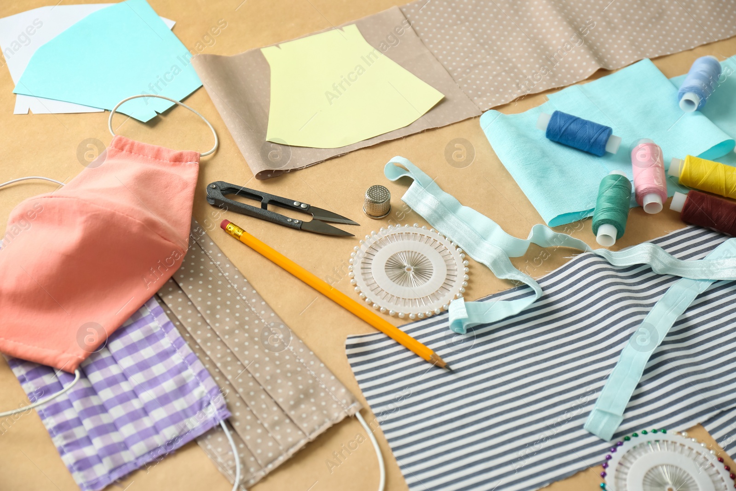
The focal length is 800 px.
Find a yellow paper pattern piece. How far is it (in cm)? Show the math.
Pixel: (339, 90)
Opposite edges: (272, 88), (442, 95)
Span in the image = sqrt((442 - 272)**2 + (95 - 88)**2) = 170 px
Real span ~ 13.2 cm
Depth = focal length * real span / span in the image = 800 * 13.2 / 170 = 62.1 cm
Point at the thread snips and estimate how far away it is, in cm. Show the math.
Pixel: (273, 216)
Opposite edges: (207, 190), (359, 224)
Span in the image = sqrt((359 - 207)**2 + (224 - 190)**2) = 156 px
Real span ~ 10.6 cm
Depth = focal length * real span / span in the image = 800 * 10.6 / 156 = 54.4 cm
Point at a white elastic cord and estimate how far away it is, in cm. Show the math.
Pixel: (168, 99)
Opposite edges: (116, 104), (216, 133)
Span in the image = sqrt((216 - 116)**2 + (133 - 104)**2) = 104 px
Real span ~ 7.7 cm
Depth = focal length * real span / span in the image = 800 * 7.7 / 104 = 59.2 cm
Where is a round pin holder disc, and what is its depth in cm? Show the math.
Pixel: (408, 271)
Opposite edges: (349, 266), (467, 277)
Span in the image = sqrt((467 - 349)**2 + (277 - 266)**2) = 119 px
Real span ~ 7.7 cm
Depth = focal length * real span / span in the image = 800 * 7.7 / 119 = 51.8 cm
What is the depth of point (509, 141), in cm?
58.1
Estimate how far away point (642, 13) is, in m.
0.689
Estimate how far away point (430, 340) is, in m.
0.493
